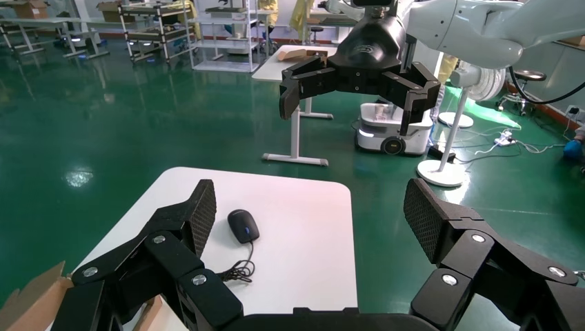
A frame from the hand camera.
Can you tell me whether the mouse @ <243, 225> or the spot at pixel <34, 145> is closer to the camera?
mouse @ <243, 225>

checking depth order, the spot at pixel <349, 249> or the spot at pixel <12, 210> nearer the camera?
spot at pixel <349, 249>

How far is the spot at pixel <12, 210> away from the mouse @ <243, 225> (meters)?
2.39

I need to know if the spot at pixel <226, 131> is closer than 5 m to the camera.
Yes

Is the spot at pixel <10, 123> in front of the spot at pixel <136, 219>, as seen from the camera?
No

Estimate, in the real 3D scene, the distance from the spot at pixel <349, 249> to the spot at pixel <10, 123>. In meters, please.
4.21

